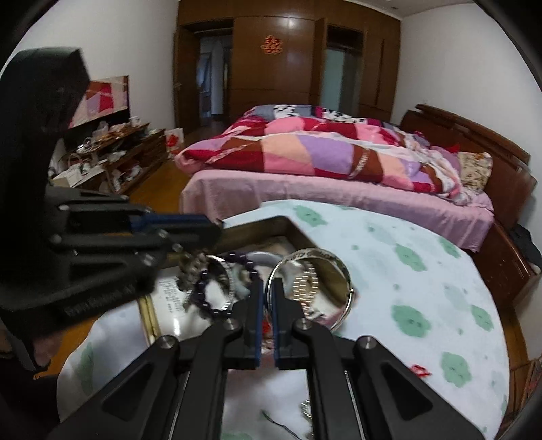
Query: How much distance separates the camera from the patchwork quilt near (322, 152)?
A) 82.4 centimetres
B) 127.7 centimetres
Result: A
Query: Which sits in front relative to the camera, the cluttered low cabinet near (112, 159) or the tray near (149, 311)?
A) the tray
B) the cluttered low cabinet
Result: A
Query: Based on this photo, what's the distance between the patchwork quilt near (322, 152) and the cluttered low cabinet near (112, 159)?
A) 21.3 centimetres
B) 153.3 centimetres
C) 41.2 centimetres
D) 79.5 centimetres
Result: B
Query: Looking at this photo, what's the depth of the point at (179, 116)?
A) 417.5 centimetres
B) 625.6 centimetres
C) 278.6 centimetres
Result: C
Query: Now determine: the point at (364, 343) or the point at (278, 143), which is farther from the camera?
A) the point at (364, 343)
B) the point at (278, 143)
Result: B
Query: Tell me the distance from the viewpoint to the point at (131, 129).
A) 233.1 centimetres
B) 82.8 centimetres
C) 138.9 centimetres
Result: C
